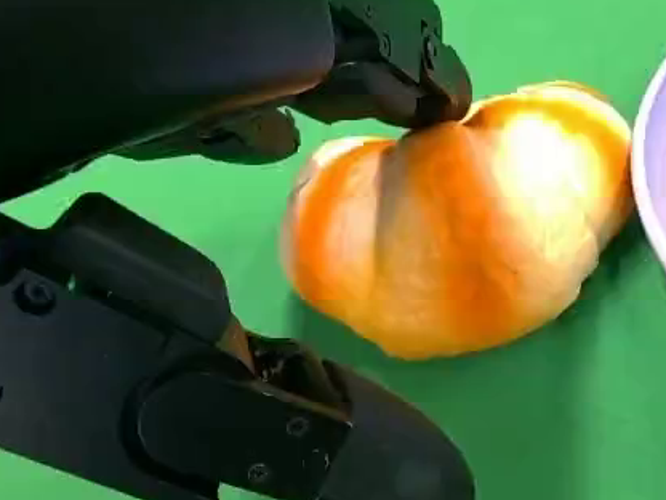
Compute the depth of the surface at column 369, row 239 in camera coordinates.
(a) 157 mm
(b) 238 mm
(a)

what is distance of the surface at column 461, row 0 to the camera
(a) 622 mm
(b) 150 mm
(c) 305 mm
(c)

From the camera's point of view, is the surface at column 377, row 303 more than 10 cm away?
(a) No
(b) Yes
(b)

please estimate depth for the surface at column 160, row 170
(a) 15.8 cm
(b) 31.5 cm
(b)

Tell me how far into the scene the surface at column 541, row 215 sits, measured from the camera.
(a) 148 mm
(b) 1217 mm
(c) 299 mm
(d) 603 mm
(a)

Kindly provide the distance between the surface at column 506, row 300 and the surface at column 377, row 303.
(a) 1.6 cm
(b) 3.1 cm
(b)

